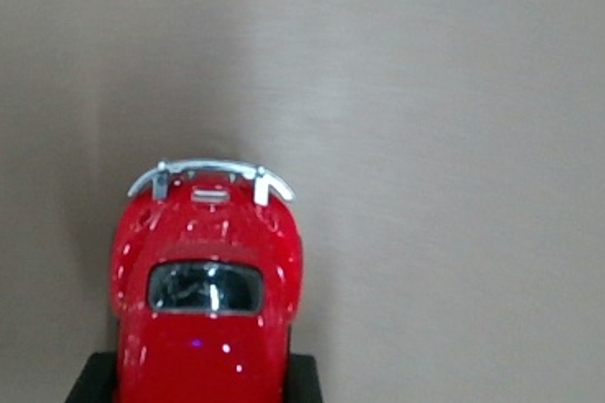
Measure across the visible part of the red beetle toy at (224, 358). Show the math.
True span ≈ 3.6 cm
Endpoints: (117, 357), (286, 360)
Span in the image = √((286 − 117)² + (360 − 357)²) = 169 px
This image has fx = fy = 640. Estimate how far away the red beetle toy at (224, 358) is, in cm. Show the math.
Depth = focal length × true span ÷ span in the image = 640 × 3.6 ÷ 169 = 13.6 cm
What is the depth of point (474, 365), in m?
0.19
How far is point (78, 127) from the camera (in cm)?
17.5
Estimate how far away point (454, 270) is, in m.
0.19
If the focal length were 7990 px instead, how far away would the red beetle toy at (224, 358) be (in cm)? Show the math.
Depth = focal length × true span ÷ span in the image = 7990 × 3.6 ÷ 169 = 170.2 cm
